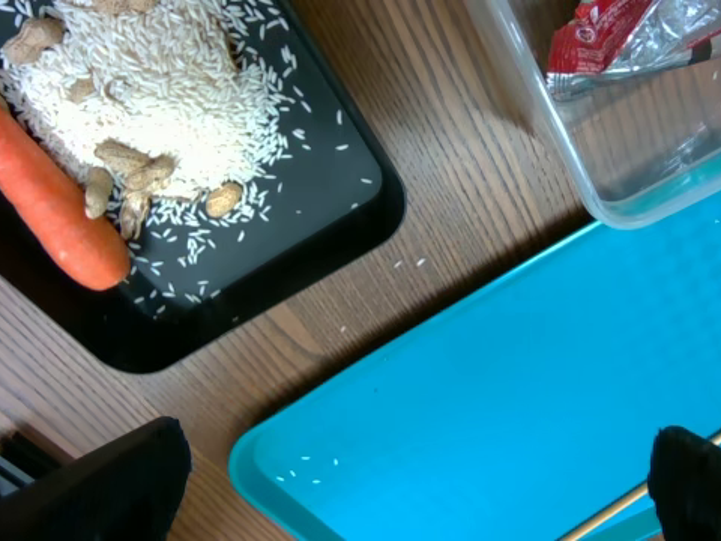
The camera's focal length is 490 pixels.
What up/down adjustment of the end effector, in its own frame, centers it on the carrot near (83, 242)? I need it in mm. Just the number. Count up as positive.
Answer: -20
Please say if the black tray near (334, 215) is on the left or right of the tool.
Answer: left
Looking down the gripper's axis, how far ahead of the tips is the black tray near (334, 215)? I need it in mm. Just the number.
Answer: 191
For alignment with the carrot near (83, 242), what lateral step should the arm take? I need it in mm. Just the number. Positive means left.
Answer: +167
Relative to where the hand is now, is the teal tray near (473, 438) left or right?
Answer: right
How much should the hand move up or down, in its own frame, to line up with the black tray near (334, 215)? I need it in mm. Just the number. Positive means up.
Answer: -21
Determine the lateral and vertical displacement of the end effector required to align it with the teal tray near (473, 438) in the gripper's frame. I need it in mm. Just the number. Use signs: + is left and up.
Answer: -40, -200
